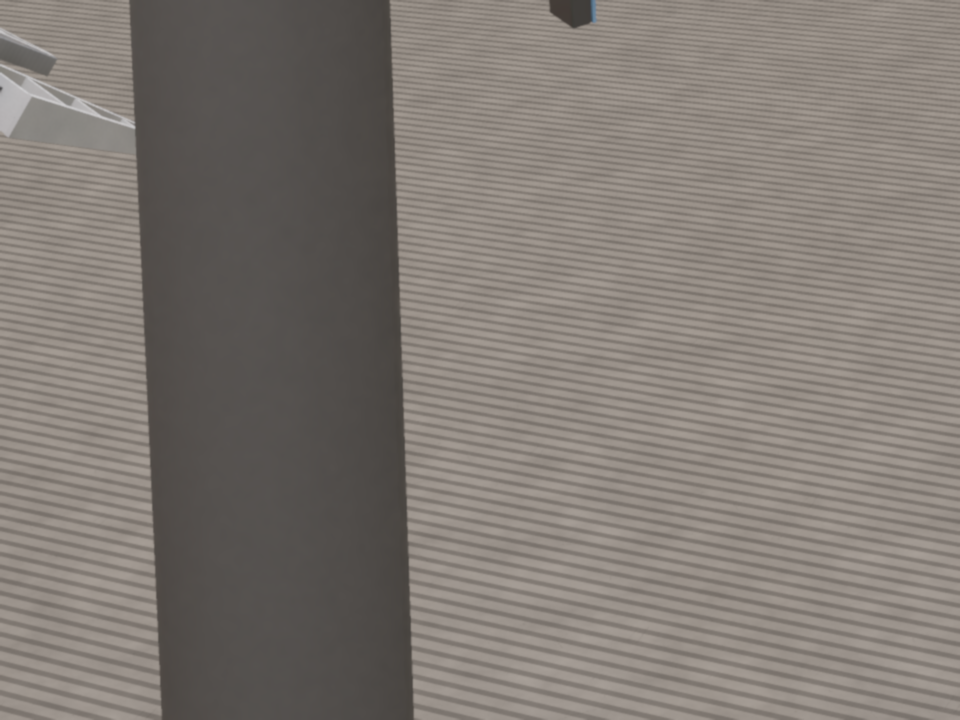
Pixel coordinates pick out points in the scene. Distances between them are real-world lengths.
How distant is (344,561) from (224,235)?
7.8cm

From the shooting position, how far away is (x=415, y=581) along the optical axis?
3.212 metres

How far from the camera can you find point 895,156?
4.258 meters

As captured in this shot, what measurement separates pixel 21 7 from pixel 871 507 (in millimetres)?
2433

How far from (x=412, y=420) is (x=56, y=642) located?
575 millimetres

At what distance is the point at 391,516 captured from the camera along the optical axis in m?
0.766

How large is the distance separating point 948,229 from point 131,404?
100.1 cm

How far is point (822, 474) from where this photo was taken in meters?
3.360

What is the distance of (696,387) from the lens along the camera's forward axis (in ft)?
11.818

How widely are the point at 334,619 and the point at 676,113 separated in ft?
12.407

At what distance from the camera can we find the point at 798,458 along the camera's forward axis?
11.162 ft

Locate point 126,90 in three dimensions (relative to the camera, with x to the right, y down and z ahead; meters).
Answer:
(-0.508, -0.387, 4.842)

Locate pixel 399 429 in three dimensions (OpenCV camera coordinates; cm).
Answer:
(-1.8, 1.6, 77.2)

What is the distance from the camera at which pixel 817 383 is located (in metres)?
3.582

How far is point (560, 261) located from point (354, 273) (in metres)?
3.263

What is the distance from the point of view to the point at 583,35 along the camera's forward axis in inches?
192.68

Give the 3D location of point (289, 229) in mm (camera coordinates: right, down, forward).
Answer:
(-42, -29, 740)

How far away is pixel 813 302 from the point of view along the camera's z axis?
3.806 m
